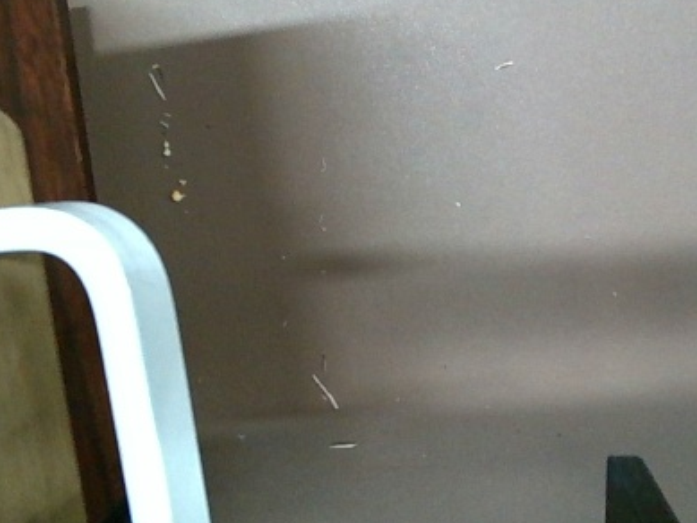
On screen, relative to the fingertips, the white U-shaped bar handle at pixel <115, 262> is higher.
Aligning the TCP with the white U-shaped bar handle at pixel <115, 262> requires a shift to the left.
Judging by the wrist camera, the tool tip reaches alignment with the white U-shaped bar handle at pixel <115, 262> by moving up.
